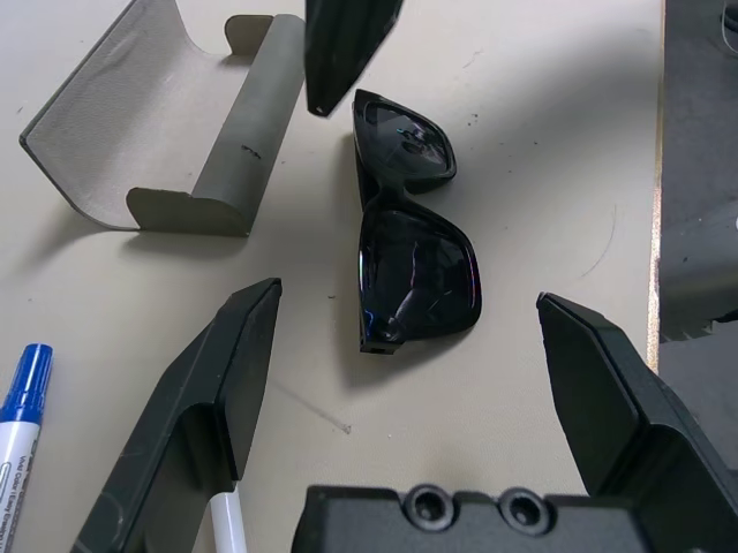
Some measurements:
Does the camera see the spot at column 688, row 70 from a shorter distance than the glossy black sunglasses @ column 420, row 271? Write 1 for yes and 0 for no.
0
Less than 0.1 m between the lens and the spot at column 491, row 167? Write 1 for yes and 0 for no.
0
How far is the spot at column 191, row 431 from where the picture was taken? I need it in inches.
about 3.1 in
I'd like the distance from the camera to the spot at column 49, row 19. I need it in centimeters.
about 34.3 cm
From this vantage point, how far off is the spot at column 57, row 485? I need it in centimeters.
about 16.0 cm
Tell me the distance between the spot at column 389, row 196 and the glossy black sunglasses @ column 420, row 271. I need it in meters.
about 0.037 m
